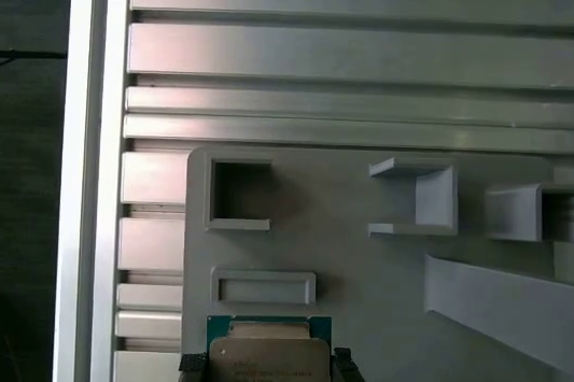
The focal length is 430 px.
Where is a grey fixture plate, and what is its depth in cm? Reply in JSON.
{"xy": [415, 355], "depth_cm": 24.7}
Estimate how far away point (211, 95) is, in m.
0.261
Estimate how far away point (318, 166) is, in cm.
25.2
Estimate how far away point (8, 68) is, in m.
1.141
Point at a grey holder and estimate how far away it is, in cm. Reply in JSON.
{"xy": [549, 212], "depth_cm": 23.2}
